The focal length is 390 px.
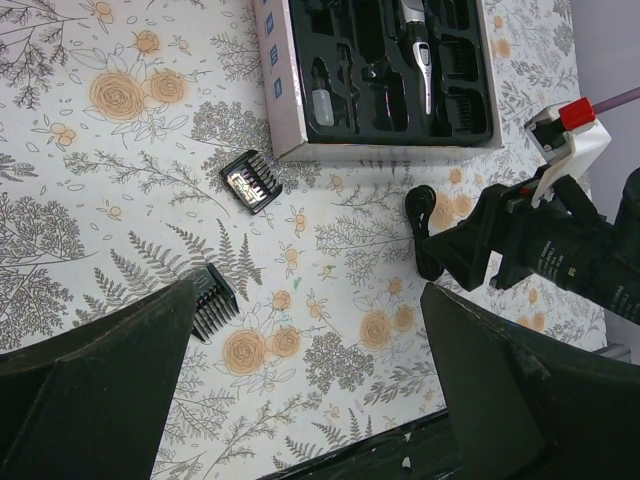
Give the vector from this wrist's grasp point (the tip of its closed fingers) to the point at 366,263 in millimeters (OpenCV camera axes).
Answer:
(60, 3, 272)

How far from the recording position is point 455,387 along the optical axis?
0.384 feet

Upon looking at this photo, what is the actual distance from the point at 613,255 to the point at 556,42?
1.780ft

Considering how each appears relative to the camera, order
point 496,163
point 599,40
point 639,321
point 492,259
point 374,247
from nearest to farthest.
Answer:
1. point 639,321
2. point 374,247
3. point 492,259
4. point 496,163
5. point 599,40

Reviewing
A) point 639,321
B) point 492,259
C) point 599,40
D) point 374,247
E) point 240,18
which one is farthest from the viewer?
point 599,40

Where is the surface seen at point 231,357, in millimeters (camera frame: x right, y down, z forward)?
(-71, 100, 343)

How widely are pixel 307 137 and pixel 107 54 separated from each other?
0.567 ft

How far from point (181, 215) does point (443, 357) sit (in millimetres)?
262

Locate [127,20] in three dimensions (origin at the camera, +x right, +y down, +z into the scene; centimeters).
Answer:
(-15.3, -18.4, 32.0)

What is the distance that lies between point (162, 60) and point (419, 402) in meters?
0.435

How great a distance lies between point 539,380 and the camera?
75 millimetres

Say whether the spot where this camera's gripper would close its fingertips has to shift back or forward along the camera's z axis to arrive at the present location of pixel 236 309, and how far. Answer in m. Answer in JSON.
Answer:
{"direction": "forward", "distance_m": 0.195}

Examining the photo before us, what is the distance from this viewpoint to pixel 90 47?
305 millimetres

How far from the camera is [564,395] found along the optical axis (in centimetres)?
6.7

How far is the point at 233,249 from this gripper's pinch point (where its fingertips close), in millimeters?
213

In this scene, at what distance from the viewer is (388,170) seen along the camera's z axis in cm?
44.6

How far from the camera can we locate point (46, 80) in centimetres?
28.9

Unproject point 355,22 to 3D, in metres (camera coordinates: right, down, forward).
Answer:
(0.045, -0.227, 0.400)

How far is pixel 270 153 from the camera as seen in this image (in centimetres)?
37.5

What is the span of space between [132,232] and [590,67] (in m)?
0.800

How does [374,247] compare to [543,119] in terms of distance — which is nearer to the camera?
[543,119]

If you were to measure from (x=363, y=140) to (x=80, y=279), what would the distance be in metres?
0.260

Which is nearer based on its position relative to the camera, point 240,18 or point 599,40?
point 240,18

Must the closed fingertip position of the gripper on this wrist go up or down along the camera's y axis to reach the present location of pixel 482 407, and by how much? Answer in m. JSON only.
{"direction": "down", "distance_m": 0.024}

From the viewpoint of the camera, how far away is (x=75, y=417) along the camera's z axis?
0.075 meters

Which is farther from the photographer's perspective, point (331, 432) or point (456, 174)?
point (456, 174)

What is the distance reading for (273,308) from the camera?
1.199ft
